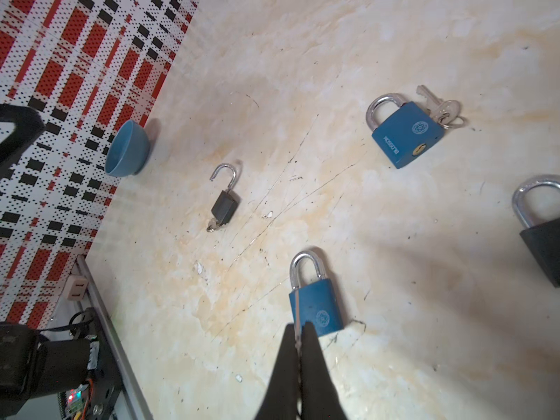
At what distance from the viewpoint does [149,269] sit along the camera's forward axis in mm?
374

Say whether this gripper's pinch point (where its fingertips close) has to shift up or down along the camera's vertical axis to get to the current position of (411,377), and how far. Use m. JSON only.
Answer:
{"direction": "down", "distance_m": 0.046}

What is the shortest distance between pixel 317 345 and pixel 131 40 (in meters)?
0.755

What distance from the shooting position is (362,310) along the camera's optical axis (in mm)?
165

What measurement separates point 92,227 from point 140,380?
1.495 feet

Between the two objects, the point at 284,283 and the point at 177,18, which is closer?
the point at 284,283

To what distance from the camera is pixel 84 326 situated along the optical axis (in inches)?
16.93

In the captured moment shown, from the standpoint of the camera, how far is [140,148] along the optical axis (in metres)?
0.488

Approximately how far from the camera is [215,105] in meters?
0.390

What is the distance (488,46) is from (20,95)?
741mm

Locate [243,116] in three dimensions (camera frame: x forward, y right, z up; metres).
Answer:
(0.329, -0.049, 0.122)

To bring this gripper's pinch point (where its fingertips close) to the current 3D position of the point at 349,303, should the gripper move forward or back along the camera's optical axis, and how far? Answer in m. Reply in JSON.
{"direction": "forward", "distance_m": 0.077}

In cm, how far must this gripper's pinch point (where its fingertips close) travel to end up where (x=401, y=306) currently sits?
9.4

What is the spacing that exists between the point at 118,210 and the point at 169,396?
39.1 cm

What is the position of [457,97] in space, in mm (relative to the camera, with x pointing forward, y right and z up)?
(162, 130, 77)

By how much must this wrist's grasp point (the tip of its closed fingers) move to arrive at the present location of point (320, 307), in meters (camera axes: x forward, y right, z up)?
(0.077, 0.025, -0.018)

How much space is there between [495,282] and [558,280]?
2.5 centimetres

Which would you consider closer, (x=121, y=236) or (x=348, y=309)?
(x=348, y=309)

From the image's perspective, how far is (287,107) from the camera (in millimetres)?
276

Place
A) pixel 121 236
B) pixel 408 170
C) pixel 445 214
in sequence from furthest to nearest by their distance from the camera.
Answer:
pixel 121 236 > pixel 408 170 > pixel 445 214

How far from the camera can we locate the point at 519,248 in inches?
4.79

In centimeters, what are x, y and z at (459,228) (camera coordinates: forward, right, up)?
(14.1, 11.4, -1.1)

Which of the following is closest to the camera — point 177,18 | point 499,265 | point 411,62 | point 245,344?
point 499,265

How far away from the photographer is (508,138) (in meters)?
0.137

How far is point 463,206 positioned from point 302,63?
23.3cm

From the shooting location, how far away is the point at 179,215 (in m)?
0.363

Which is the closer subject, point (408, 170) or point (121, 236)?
point (408, 170)
